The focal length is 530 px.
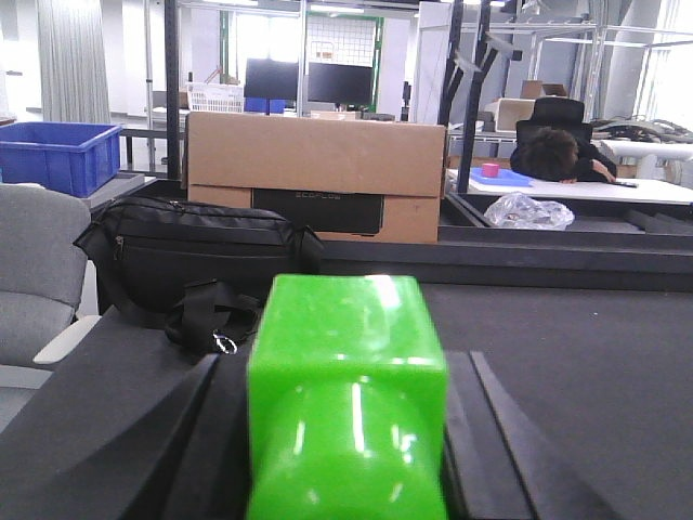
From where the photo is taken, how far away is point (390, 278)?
0.348 feet

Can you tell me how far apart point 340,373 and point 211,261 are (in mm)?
731

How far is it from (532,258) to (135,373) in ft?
2.27

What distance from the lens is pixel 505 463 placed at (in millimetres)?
78

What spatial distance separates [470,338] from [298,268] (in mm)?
279

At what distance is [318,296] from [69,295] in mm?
1159

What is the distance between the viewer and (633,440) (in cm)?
57.8

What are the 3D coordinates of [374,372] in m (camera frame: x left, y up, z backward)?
(-0.006, -0.021, -0.082)

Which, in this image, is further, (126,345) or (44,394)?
(126,345)

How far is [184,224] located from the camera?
0.79 m

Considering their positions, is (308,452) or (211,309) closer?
(308,452)

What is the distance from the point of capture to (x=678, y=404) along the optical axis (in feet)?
2.12

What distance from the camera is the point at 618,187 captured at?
2.19 metres

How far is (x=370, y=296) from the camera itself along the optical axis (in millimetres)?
99

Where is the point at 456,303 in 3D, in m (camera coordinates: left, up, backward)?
(-0.208, -0.115, -0.901)

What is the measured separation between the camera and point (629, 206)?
191.3cm

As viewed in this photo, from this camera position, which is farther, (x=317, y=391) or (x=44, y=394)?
(x=44, y=394)

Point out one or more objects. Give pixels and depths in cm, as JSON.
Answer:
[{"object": "cardboard box", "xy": [315, 174], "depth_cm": 93.3}, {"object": "green block", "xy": [347, 369], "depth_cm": 8.2}, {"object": "blue bin", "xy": [54, 157], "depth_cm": 135.9}, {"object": "black bag", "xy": [196, 255], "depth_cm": 78.5}]
